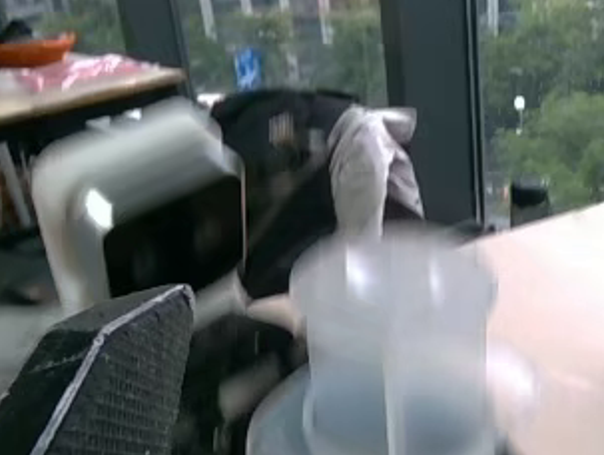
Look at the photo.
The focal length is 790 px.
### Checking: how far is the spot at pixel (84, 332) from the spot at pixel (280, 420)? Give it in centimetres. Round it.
9

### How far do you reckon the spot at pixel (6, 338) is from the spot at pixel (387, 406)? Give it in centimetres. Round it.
18

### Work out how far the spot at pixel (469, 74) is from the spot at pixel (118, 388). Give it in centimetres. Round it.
124

